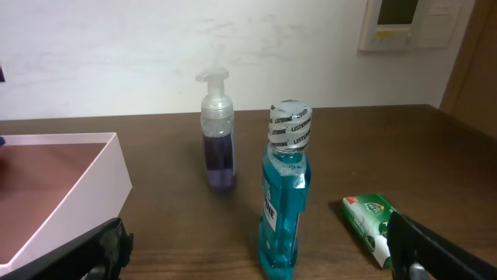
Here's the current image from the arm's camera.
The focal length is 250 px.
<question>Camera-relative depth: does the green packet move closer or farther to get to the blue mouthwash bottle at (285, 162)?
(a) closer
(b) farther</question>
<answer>a</answer>
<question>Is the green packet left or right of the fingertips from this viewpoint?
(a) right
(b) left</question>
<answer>a</answer>
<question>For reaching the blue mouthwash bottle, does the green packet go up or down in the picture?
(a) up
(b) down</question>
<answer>a</answer>
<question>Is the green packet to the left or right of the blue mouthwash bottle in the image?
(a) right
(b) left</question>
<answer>a</answer>
